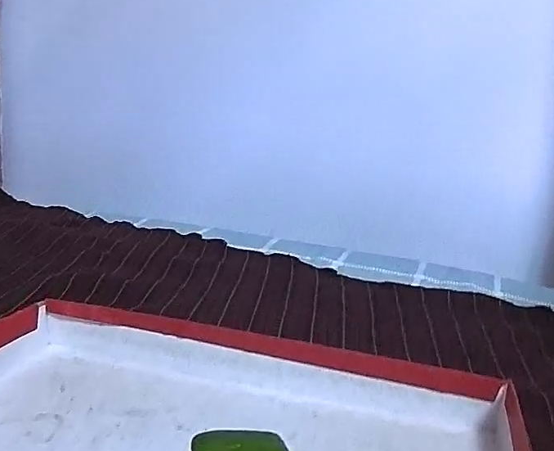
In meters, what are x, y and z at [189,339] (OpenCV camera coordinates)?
(-0.056, 0.073, 0.386)

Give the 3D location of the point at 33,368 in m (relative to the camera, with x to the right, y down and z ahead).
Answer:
(-0.161, 0.091, 0.374)

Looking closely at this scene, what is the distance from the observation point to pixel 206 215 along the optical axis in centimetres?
109.2

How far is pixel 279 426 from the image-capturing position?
0.331 m

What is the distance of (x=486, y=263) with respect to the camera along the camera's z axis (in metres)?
0.899

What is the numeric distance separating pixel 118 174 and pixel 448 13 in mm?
673

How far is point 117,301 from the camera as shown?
1.675ft

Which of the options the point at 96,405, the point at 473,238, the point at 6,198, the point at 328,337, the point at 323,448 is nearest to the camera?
the point at 323,448

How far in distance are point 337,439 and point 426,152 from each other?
0.662 meters

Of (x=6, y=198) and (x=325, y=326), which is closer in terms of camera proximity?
(x=325, y=326)

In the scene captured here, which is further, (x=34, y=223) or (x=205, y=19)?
(x=205, y=19)

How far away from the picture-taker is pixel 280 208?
3.377ft

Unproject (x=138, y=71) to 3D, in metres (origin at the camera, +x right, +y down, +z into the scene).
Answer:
(-0.254, -0.294, 1.101)

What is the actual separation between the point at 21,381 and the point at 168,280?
0.740ft

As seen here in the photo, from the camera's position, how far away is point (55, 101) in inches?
47.04

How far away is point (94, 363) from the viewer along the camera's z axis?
1.281 feet

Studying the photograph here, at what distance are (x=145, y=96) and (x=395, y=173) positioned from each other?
0.481 meters

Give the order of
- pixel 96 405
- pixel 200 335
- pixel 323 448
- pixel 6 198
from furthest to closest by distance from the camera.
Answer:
pixel 6 198
pixel 200 335
pixel 96 405
pixel 323 448

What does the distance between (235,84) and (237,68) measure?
29 mm

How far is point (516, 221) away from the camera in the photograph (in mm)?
869

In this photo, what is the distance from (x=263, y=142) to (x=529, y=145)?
0.431 m

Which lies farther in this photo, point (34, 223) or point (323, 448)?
point (34, 223)

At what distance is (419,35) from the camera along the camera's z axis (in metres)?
0.885
